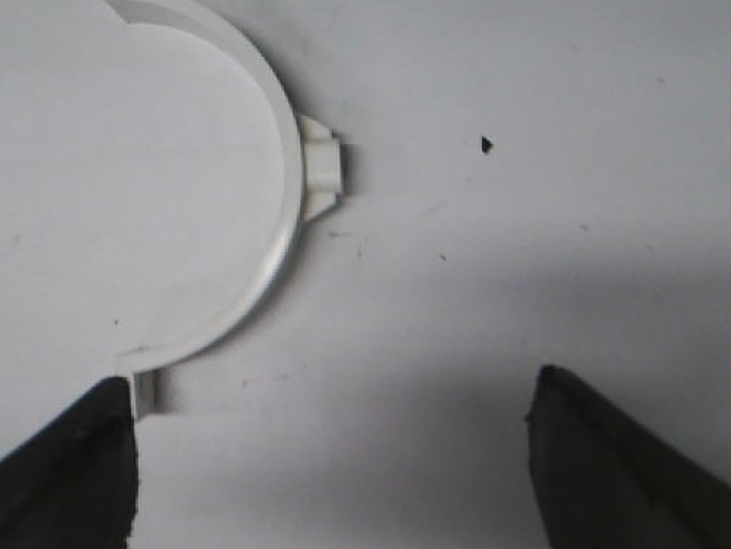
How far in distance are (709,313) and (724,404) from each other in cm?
2.9

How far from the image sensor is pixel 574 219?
242 mm

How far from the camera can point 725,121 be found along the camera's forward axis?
9.58 inches

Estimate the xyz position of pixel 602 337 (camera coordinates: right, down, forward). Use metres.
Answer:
(0.077, 0.020, 0.241)

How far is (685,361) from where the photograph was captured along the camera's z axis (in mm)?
240

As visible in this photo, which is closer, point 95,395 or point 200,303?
point 95,395

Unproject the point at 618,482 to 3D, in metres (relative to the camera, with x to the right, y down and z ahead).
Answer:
(0.030, 0.024, 0.089)

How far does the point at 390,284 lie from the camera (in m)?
0.242

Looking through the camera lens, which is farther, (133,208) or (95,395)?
(133,208)

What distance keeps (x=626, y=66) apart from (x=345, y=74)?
0.095 m

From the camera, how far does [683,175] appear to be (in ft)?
0.796

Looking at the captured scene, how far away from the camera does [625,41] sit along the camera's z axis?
0.802ft

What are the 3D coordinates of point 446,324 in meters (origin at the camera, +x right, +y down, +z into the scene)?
(0.027, 0.016, 0.241)

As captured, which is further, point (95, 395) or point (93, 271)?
point (93, 271)

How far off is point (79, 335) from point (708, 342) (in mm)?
207

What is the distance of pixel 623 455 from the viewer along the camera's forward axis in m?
0.088

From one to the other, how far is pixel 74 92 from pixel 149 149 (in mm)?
33

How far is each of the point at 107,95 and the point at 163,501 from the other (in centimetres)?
13.9

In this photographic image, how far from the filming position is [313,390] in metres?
0.241

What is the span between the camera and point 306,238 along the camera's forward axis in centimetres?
24.3

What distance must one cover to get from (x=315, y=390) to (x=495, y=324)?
0.209 ft
